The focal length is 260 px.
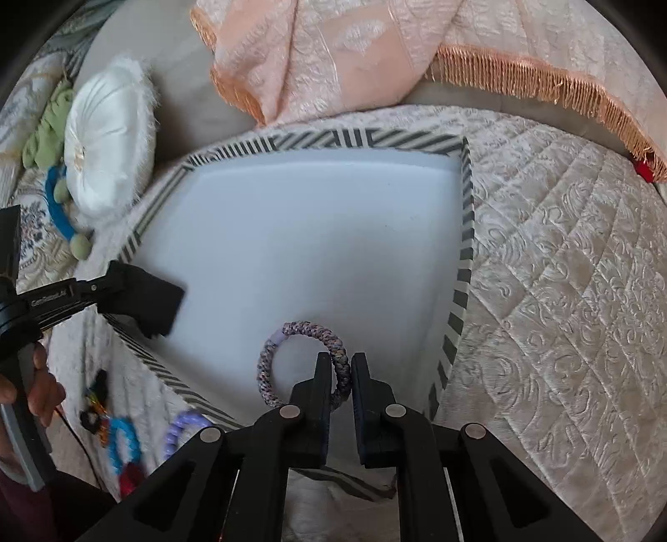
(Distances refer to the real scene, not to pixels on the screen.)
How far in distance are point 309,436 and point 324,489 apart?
0.246 ft

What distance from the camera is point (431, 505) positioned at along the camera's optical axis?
40 millimetres

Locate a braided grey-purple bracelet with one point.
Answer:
[288, 334]

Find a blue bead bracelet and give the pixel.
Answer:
[125,442]

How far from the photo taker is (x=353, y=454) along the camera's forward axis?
117 mm

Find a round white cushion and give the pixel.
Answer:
[109, 150]

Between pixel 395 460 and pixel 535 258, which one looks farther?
pixel 535 258

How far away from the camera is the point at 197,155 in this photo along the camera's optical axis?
0.803ft

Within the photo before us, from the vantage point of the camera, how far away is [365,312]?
0.487 ft

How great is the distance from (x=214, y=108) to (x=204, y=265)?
35.9 centimetres

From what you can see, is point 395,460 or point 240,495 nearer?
point 240,495

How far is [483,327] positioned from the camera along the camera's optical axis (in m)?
0.129

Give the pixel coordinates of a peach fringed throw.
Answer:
(375, 50)

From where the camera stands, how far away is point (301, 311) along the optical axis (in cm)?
16.1

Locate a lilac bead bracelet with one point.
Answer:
[184, 425]

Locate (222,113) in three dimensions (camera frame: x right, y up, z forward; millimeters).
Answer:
(-207, 333, 348)

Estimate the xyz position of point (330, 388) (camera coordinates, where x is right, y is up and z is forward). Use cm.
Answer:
(-0.2, -3.5, 9.4)

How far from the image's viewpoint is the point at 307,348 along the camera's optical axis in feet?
0.487

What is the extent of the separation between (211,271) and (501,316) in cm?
21.8

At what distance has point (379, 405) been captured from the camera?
82 mm

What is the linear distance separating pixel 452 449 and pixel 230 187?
0.297 meters
